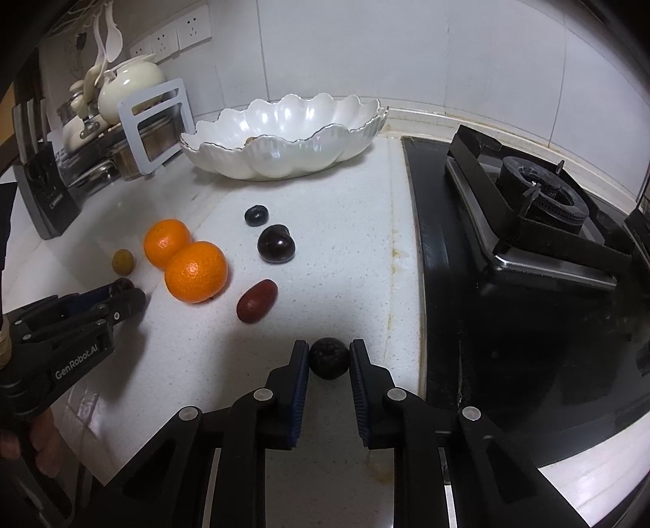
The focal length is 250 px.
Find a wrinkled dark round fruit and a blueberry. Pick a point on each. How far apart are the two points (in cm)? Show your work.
Wrinkled dark round fruit: pixel (328, 354), depth ≈ 11.5 cm
Blueberry: pixel (256, 217), depth ≈ 21.2 cm
Offset across the image ≈ 11.2 cm
Depth offset = 21.2 − 11.5 = 9.7 cm
Distance = √(offset across the image² + depth offset²) = √(11.2² + 9.7²) = 14.8 cm
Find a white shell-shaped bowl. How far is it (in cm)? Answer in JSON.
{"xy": [326, 138], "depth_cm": 20.5}
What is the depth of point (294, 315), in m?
0.156
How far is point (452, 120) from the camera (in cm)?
35.1
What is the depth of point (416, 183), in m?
0.253
